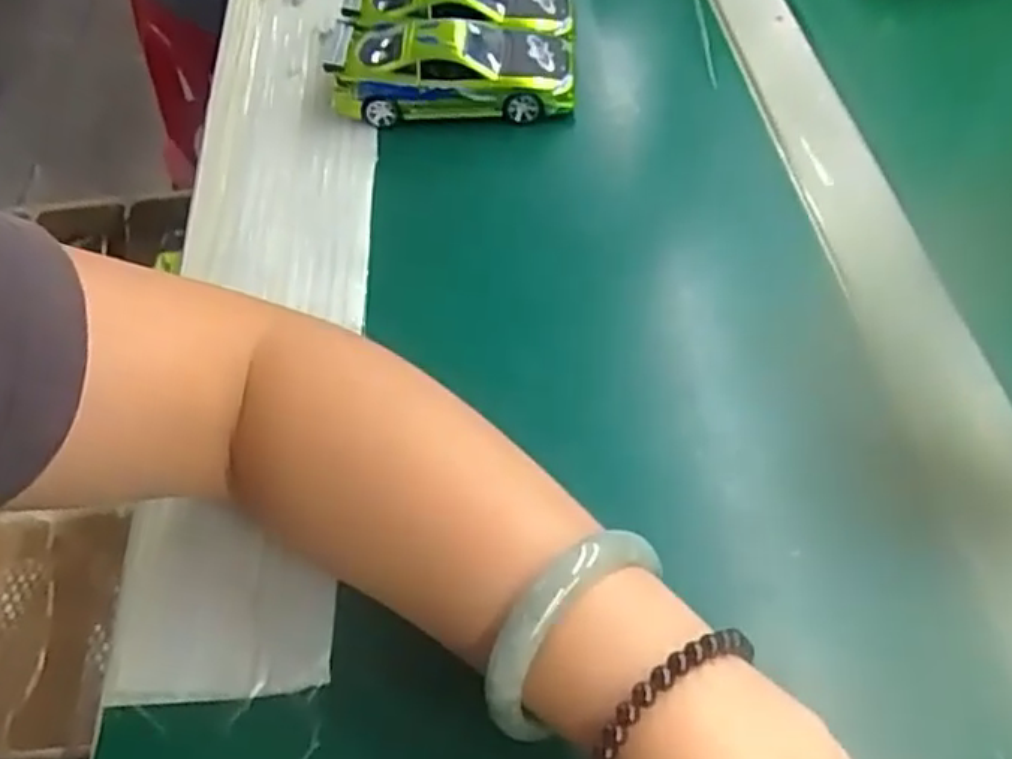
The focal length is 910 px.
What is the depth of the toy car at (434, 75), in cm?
50.0
